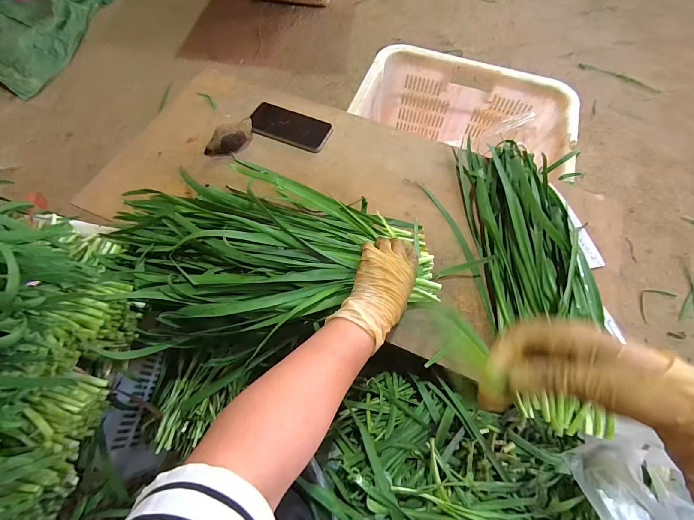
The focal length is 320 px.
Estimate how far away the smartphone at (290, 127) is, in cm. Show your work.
Edges: (250, 114), (326, 140)
Actual size across the view ≈ 15.7 cm
Size in pixels = sqrt((326 - 250)^2 + (140 - 114)^2) = 80 px
Depth = focal length * actual size / size in pixels = 320 * 15.7 / 80 = 62.8 cm
